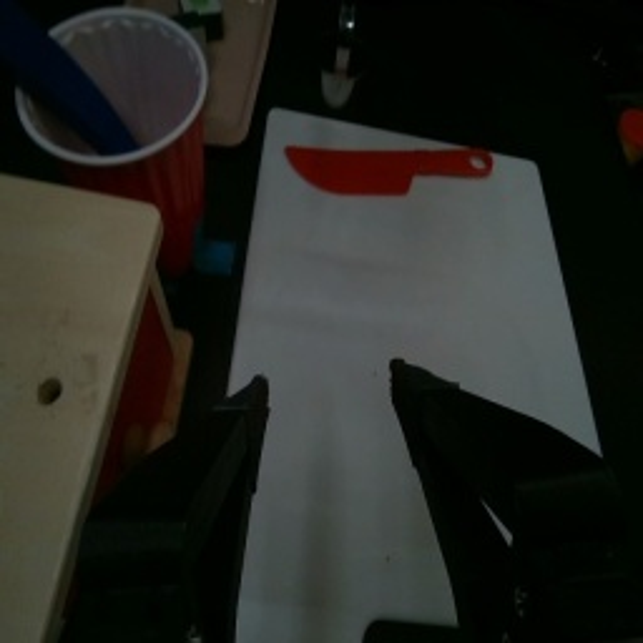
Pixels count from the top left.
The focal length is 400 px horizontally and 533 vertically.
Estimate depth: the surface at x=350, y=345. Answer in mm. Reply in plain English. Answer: The range from the camera to the surface at x=350, y=345 is 297 mm.
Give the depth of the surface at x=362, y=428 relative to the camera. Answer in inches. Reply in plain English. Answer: The surface at x=362, y=428 is at a depth of 10.8 in.
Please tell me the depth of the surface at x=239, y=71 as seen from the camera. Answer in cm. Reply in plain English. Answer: The surface at x=239, y=71 sits 39.2 cm from the camera.
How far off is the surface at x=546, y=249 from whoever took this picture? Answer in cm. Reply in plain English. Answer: Measured from the camera, the surface at x=546, y=249 is 36.2 cm away.
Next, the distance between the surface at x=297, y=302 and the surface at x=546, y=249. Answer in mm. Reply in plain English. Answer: Measured point to point, the surface at x=297, y=302 and the surface at x=546, y=249 are 237 mm apart.
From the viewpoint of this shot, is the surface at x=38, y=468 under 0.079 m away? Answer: Nope
